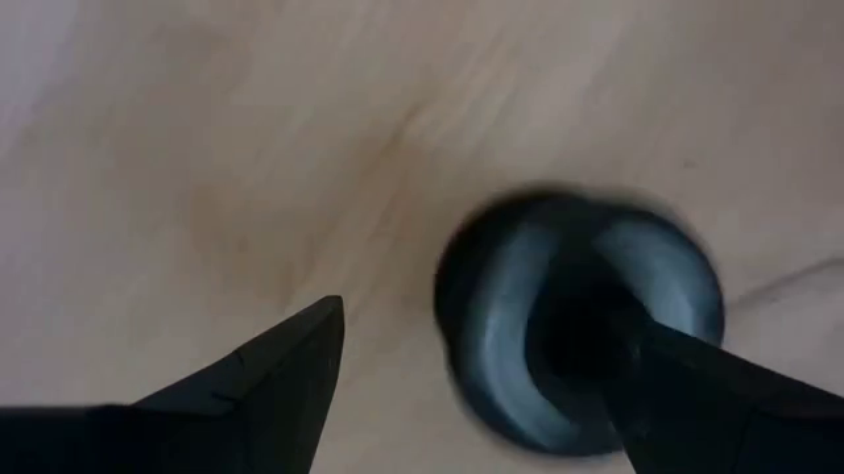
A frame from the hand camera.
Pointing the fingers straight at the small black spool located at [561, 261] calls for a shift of 0.018 meters to the right and 0.021 meters up.
